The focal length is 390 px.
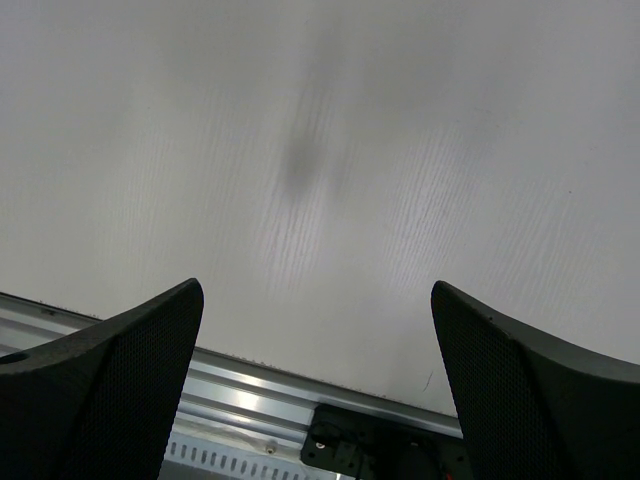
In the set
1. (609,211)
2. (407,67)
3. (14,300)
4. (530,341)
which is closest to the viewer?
(530,341)

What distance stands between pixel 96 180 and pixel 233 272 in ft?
0.451

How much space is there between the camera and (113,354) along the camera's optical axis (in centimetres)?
8.6

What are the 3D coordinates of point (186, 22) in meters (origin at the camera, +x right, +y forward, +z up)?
(-0.100, 0.288, 0.161)

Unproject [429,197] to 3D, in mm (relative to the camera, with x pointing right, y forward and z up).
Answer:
(87, 316, 34)

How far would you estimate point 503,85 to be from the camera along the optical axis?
0.290 m

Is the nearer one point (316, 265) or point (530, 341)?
point (530, 341)

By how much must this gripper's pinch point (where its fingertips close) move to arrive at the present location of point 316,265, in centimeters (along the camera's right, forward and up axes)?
(-0.2, 18.8, -0.4)

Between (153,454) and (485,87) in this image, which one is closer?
(153,454)

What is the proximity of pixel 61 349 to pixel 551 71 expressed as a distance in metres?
0.337

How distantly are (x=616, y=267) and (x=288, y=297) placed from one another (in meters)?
0.279

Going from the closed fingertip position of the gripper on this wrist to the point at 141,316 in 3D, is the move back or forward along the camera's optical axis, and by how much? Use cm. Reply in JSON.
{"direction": "back", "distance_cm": 4.6}

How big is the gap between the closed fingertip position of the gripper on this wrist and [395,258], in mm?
194

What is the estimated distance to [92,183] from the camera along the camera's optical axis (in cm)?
32.7

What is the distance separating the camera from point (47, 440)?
0.066 metres

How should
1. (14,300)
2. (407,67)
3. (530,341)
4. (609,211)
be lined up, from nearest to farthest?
(530,341) → (407,67) → (609,211) → (14,300)

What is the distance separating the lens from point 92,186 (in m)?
0.328

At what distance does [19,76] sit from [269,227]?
229 millimetres

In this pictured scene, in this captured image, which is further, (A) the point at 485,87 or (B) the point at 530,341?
(A) the point at 485,87

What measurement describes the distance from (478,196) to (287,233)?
0.520 feet

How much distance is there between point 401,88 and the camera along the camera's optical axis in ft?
0.965

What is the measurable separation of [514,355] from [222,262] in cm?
28.6

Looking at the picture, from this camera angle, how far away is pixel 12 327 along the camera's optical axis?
37.2 centimetres

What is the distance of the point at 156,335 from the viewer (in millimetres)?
107

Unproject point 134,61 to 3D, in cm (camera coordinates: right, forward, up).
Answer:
(-14.4, 29.8, 13.7)

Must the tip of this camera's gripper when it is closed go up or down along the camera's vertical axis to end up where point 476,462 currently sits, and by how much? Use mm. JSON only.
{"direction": "down", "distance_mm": 43}

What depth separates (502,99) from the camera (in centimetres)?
29.3
